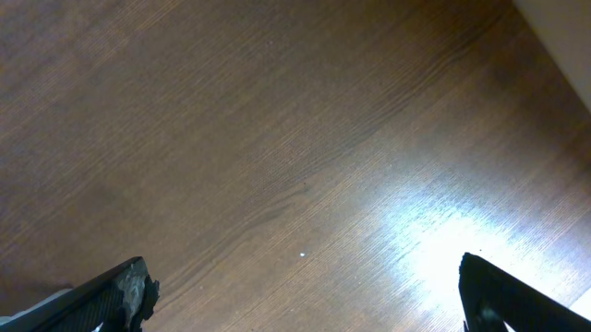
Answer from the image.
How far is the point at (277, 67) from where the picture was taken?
Approx. 14.7 inches

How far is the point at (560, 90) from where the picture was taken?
Approx. 16.3 inches

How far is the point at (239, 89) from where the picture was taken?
Approx. 14.6 inches

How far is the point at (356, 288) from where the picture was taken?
Approx. 15.4 inches

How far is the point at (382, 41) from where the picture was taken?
Approx. 15.2 inches

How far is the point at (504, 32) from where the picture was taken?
Approx. 15.9 inches

